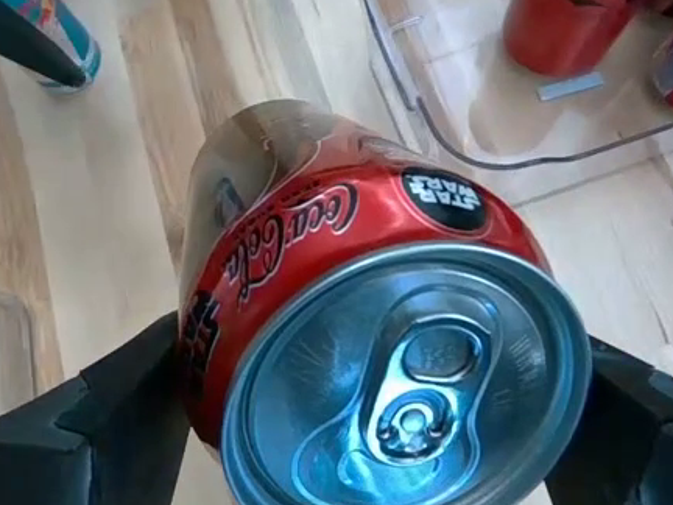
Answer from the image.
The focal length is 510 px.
The surface at (214, 97) — depth in millimeters? No need to be exact.
=> 348 mm
What is the direct line distance between the surface at (489, 477) and the surface at (10, 164) in millimeters? No need to be exact.
=> 389 mm
So how far away from us is the surface at (10, 164) in this picture in millimeters? No need to be exact.
=> 349 mm
How far does the surface at (116, 412) lie from the point of view of this shot in millimeters? No need to be exact.
=> 64 mm
Where along the depth axis is the surface at (159, 487), counting from the camera in millimeters? No need to be exact.
=> 82 mm
Tell me how far into the scene the surface at (415, 409) sits, measured from the camera. (in millimeters) No need to be exact.
=> 70 mm
So how far away from us is the surface at (665, 404) in this picture in millimeters? No need to be exact.
=> 71 mm
